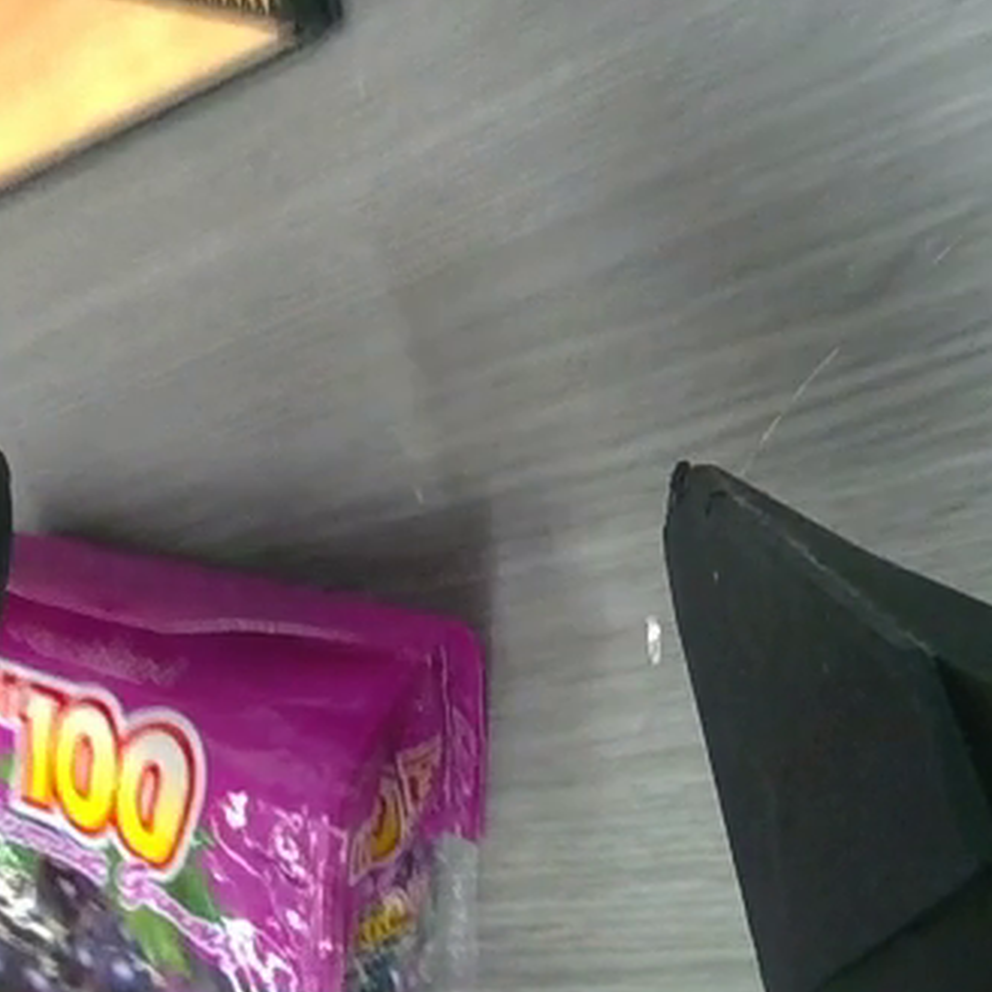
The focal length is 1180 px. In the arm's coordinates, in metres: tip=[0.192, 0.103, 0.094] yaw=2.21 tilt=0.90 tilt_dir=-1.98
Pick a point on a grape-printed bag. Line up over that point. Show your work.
Grape-printed bag: pixel (209, 839)
Going straight down, the gripper lands at: (581, 403)
Gap right in the image ≈ -0.041 m
Gap up in the image ≈ -0.073 m
Image right, in the arm's axes = (cos(yaw), sin(yaw)) = (cos(2.21), sin(2.21)) = (-0.597, 0.803)
Image up, in the arm's axes = (-sin(yaw), cos(yaw)) = (-0.803, -0.597)
Move = gap right × image right + gap up × image up = -0.041 × (-0.597, 0.803) + (-0.073) × (-0.803, -0.597) = (0.083, 0.011) m
New position = tip + move = (0.192, 0.103) + (0.083, 0.011) = (0.275, 0.114) m
Distance to move = √(0.083² + 0.011²) = 0.084 m
Lined up before moving (within 0.02 m)? 0.084 ≥ 0.02, so no
